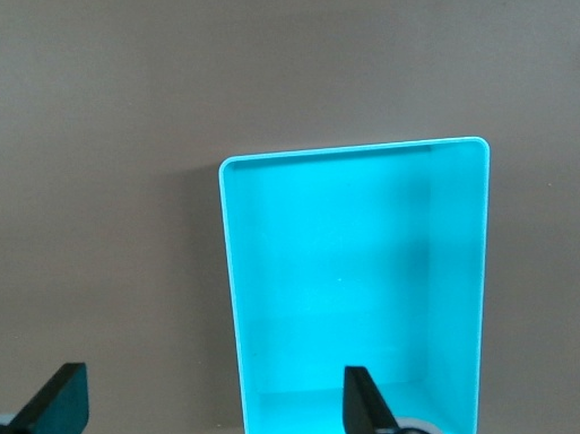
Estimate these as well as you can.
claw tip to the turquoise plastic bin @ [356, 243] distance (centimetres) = 37.0
